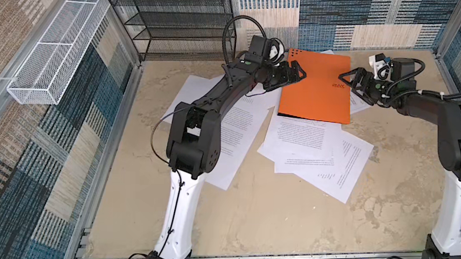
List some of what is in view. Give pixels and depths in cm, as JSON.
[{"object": "white wire mesh basket", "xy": [41, 77], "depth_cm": 71.3}]
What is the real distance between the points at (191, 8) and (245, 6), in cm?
19.3
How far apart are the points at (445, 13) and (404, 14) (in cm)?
14.8
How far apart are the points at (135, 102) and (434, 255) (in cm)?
98.8
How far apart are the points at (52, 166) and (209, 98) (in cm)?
48.7
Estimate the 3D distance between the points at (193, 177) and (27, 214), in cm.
43.3
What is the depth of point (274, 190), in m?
0.895
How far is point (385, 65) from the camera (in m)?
0.963
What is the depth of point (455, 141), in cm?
56.5
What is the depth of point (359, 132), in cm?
100.9
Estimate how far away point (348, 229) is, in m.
0.827
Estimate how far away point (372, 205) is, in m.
0.871
